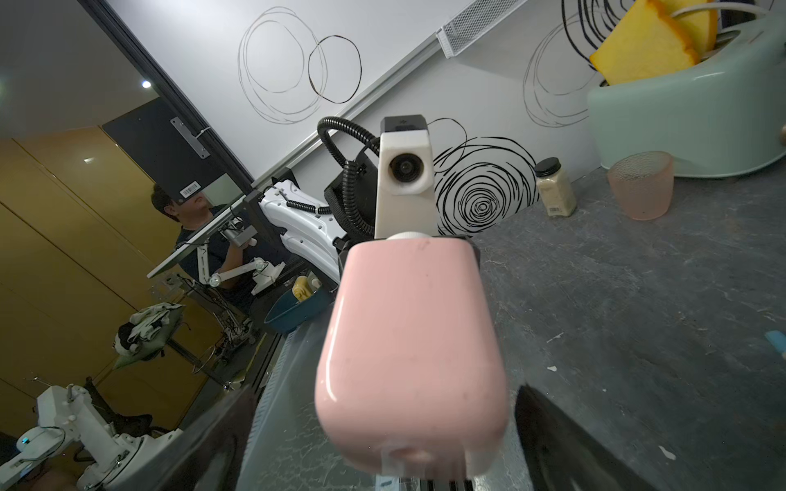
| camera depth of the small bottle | 20.0 inches |
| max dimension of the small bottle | 4.4 inches |
